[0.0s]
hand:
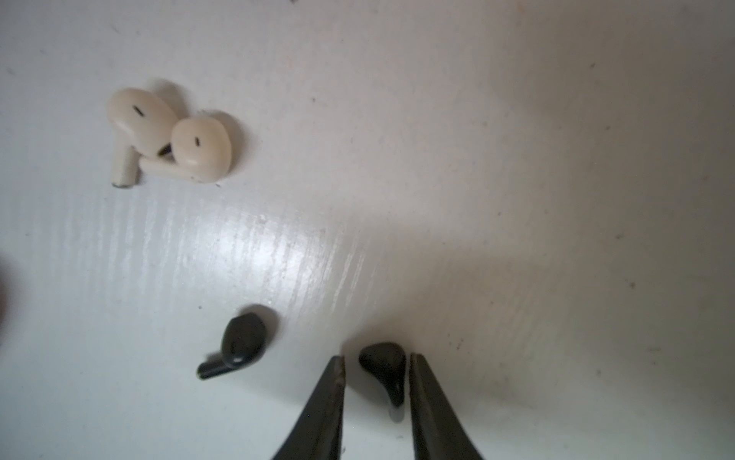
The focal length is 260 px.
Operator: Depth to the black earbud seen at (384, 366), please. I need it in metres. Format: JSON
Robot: {"result_m": 0.094}
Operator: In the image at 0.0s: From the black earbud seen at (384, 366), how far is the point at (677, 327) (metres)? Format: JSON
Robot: {"result_m": 0.106}
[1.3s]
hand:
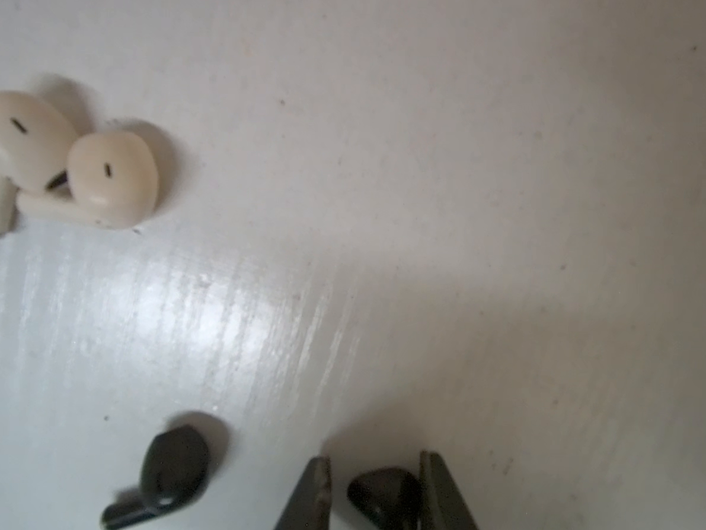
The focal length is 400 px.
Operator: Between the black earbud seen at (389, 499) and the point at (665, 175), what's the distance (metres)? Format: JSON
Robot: {"result_m": 0.091}
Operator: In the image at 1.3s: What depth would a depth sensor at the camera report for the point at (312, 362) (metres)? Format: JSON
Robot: {"result_m": 0.095}
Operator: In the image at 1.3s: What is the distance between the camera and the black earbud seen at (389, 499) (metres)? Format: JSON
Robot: {"result_m": 0.094}
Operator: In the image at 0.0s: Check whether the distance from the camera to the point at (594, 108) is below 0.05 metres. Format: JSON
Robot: {"result": false}
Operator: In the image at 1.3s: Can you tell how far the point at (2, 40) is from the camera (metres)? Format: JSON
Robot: {"result_m": 0.084}
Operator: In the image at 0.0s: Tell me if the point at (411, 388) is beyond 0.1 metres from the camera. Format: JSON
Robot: {"result": false}
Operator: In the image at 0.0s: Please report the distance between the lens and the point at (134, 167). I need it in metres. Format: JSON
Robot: {"result_m": 0.082}
